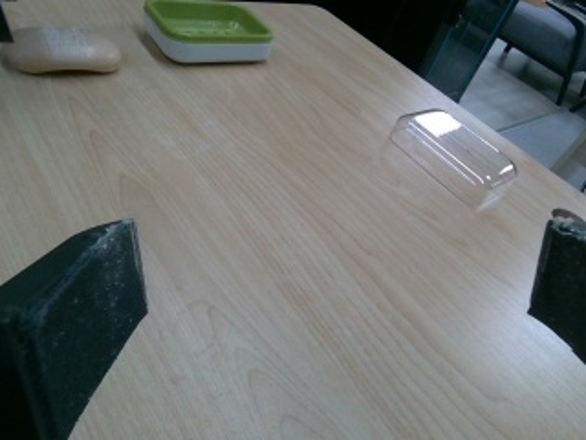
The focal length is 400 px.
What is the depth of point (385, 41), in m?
1.504
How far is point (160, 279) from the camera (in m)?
0.241
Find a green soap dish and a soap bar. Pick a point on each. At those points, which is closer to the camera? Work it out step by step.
Green soap dish: at (191, 39), depth ~ 41.4 cm
Soap bar: at (48, 50), depth ~ 34.4 cm
Compare the depths: 34.4 < 41.4
Closer: soap bar
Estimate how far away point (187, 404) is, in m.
0.197
